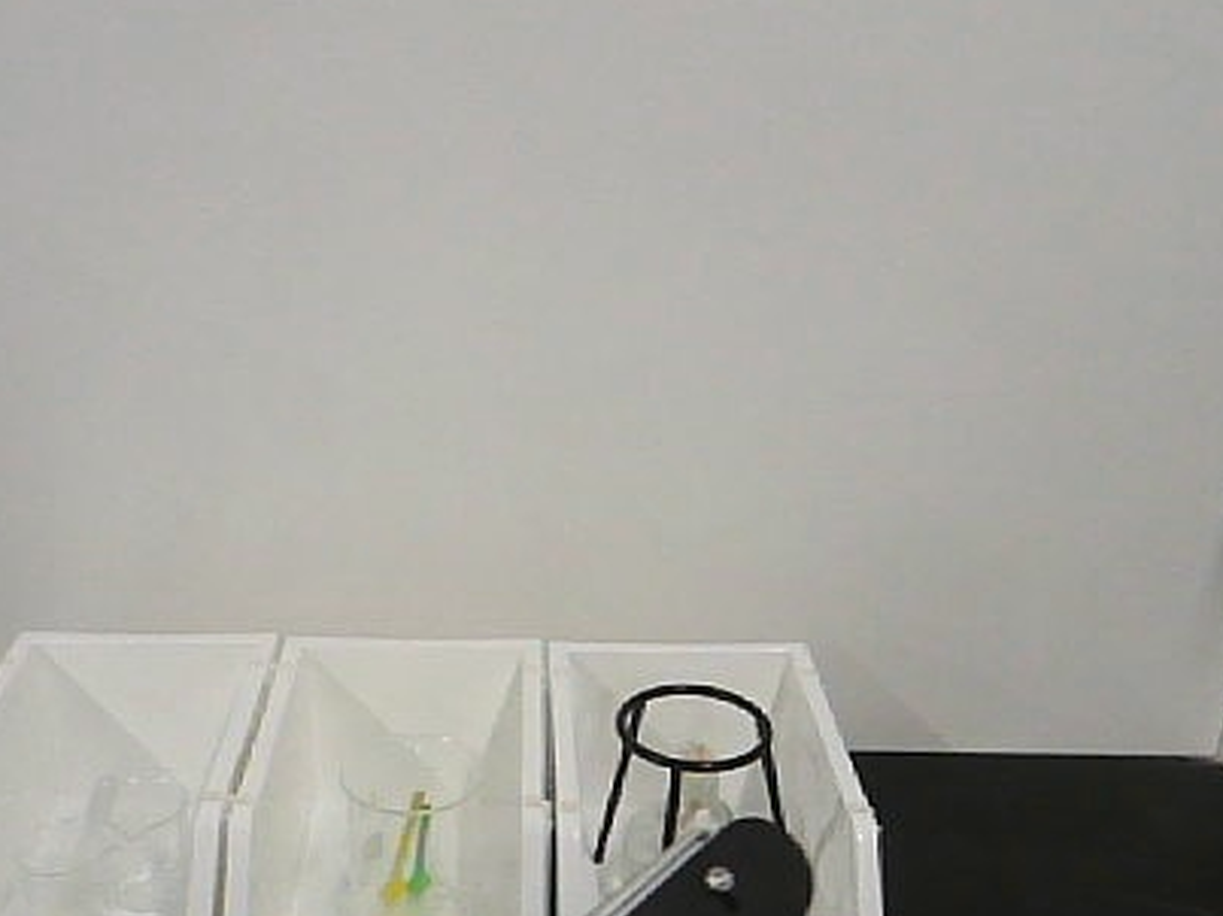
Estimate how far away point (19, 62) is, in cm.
82.5
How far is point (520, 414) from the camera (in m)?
0.899
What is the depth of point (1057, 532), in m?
0.928
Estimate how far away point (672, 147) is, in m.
0.833
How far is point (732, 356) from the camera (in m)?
0.878
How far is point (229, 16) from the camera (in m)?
0.810
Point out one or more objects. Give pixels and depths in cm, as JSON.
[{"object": "yellow plastic spatula", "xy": [399, 884], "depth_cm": 82.4}, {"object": "glass beaker with spatulas", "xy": [408, 850], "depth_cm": 81.5}, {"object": "green plastic spatula", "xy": [420, 881], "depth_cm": 82.8}, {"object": "small glass beaker", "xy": [83, 847], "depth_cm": 87.9}]
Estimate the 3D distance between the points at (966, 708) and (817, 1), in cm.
44.8
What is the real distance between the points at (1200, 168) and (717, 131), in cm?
27.2
